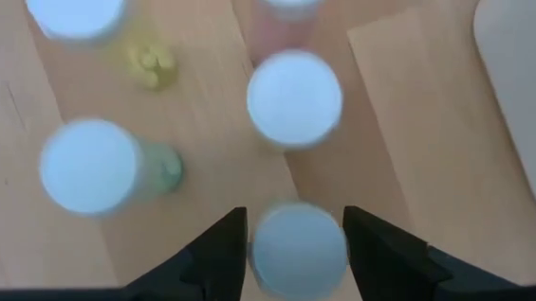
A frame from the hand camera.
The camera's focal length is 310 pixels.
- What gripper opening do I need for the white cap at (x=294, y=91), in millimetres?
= 26
